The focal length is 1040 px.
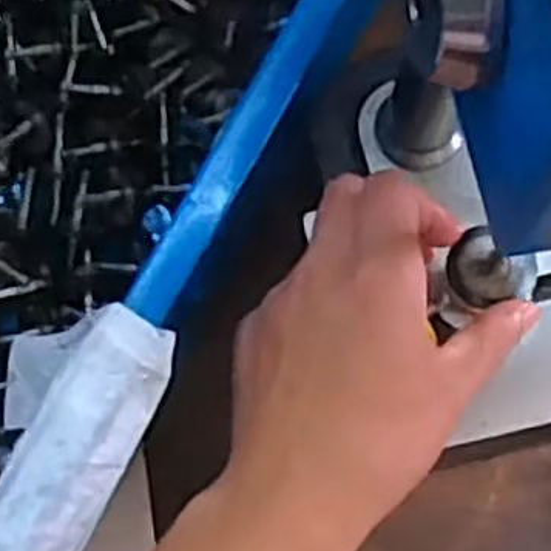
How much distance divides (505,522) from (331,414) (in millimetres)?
165

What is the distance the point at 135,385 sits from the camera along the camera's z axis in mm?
343

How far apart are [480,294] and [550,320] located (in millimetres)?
62

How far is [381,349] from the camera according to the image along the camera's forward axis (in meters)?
0.342

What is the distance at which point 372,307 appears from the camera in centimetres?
34.3

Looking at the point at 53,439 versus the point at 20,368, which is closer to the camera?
the point at 53,439

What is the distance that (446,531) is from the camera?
457mm

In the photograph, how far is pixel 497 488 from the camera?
0.465m

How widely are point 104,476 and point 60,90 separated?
21.7cm

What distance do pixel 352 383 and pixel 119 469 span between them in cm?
8.3

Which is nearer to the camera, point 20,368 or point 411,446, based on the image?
point 411,446

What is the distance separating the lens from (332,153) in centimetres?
47.4

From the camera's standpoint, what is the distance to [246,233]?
1.555 ft

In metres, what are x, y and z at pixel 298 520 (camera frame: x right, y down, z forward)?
(0.007, 0.077, 0.323)

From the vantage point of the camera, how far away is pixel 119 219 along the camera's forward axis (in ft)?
1.554

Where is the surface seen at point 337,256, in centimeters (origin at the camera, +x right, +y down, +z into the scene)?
(2.1, -0.6, 36.1)

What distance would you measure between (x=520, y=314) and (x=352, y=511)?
0.360 feet

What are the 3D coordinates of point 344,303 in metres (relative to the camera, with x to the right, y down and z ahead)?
(0.023, 0.009, 0.346)

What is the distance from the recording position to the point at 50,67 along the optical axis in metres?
0.493

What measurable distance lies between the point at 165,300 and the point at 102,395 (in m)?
0.042

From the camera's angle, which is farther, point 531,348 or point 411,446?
point 531,348
